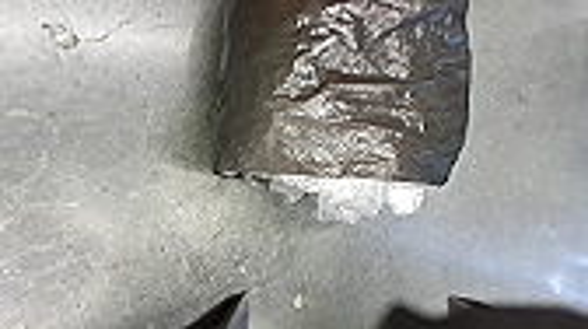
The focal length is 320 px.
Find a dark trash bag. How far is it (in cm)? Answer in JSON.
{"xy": [344, 71], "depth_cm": 29.1}
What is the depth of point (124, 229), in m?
0.348
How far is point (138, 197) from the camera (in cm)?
35.5
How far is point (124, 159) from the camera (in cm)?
34.6
